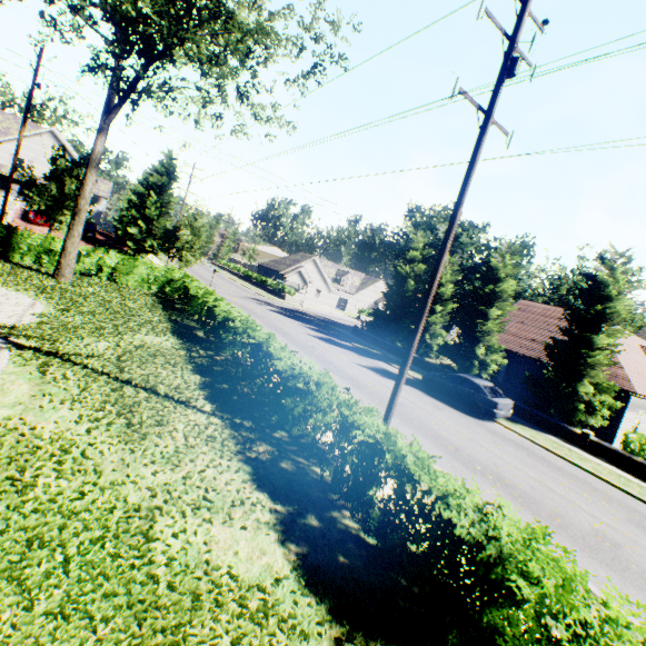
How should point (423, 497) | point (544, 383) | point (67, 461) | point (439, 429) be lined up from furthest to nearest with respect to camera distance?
point (544, 383)
point (439, 429)
point (67, 461)
point (423, 497)

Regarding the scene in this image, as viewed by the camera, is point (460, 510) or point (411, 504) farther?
point (411, 504)

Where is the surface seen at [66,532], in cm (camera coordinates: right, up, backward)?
(-336, -273, -488)

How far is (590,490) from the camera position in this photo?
40.4 ft

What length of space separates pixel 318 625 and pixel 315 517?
203 cm

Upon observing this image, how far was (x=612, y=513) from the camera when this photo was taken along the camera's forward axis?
35.9 feet

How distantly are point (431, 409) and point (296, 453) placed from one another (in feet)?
31.4

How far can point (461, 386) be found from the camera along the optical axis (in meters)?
18.6

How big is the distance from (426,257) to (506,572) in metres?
29.1

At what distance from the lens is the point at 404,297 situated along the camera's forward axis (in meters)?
31.5

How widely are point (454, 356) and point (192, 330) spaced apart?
17.3 m

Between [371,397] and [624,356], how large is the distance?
63.4ft

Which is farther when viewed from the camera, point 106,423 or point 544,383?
point 544,383

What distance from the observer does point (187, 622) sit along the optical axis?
4207 millimetres

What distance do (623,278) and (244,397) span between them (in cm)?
1969

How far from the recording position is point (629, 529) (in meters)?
10.2

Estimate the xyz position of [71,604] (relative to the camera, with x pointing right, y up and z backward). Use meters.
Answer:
(-2.72, -3.05, -4.07)

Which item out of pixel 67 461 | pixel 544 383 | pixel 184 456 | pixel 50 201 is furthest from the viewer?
pixel 50 201

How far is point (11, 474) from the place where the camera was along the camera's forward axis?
552 cm

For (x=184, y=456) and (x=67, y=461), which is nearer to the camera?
(x=67, y=461)

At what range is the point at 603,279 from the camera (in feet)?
60.1

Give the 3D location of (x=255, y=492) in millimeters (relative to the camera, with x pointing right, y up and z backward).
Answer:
(-1265, -3180, -6869)

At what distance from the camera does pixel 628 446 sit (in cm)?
1702
